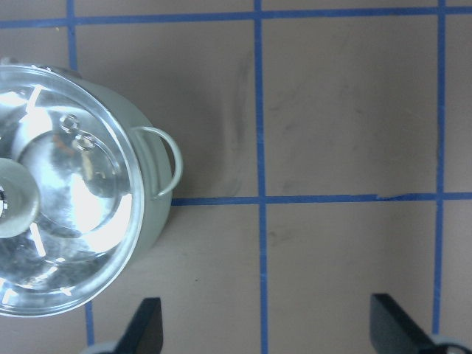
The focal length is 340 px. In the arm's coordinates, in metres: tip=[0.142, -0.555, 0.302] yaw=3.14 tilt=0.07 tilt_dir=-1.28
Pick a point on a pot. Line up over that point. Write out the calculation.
Pot: pixel (87, 180)
Where the gripper would land: (252, 213)
Error right in the picture: about -0.201 m
Error up in the picture: about 0.051 m
Picture right, in the arm's axes = (cos(yaw), sin(yaw)) = (cos(3.14), sin(3.14)) = (-1.000, 0.002)
Picture up, in the arm's axes = (-sin(yaw), cos(yaw)) = (-0.002, -1.000)
Move = error right * picture right + error up * picture up = -0.201 * (-1.000, 0.002) + 0.051 * (-0.002, -1.000) = (0.201, -0.051) m
New position = tip + move = (0.142, -0.555) + (0.201, -0.051) = (0.343, -0.606) m
Distance to move = sqrt(0.201^2 + (-0.051)^2) = 0.207 m
Lined up to begin with (within 0.02 m)? 0.207 >= 0.02, so no
